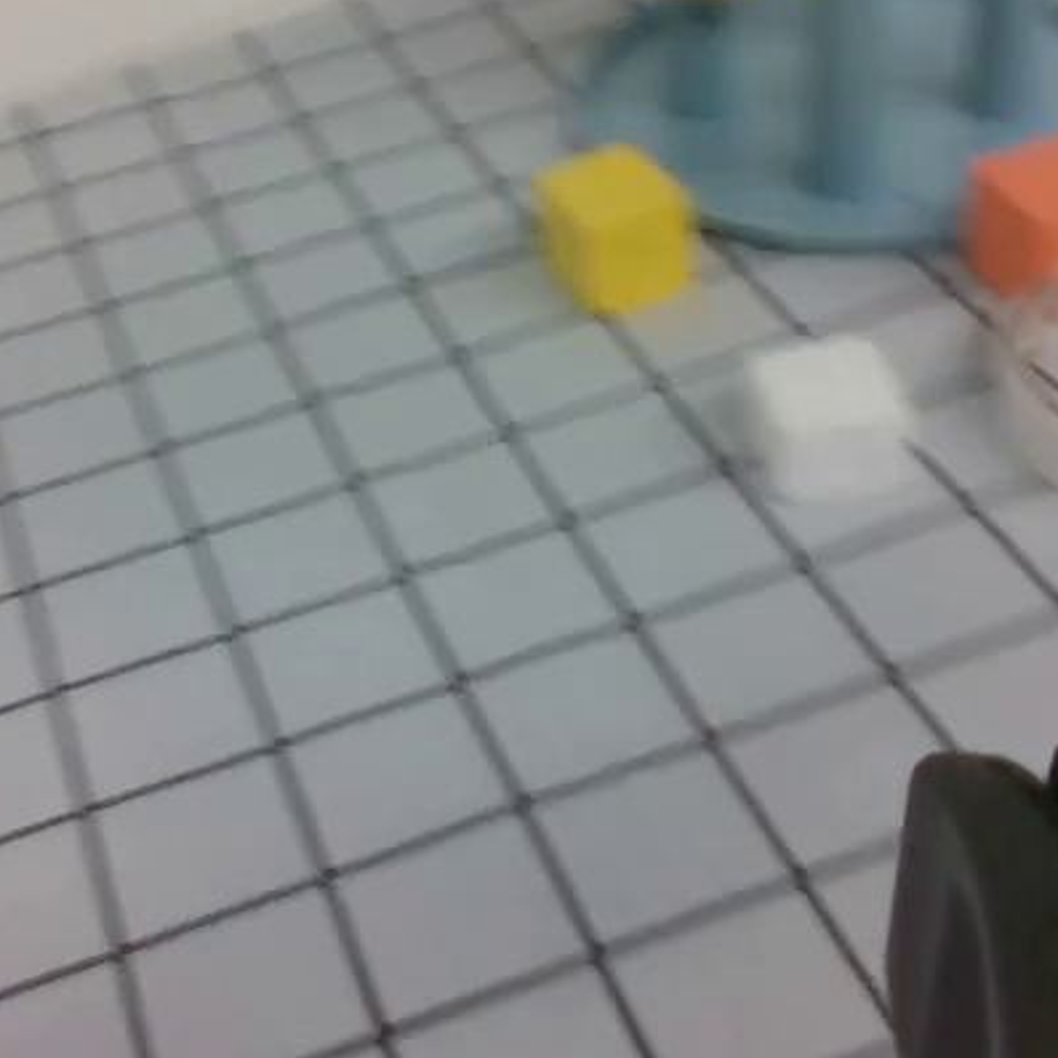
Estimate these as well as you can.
<question>Which thirds line could the white block located at (824, 403) reach without crossing the centre of the frame: right or left?</question>
<answer>Right</answer>
<question>A curtain is raised over the photo from its bottom edge. Which of the white block located at (824, 403) or the yellow cube located at (619, 217) gets covered first?</question>
<answer>The white block</answer>
<question>If I nudge the yellow cube located at (619, 217) away from the white block located at (824, 403), which way does it travel in the photo, right or left?</question>
<answer>Left</answer>
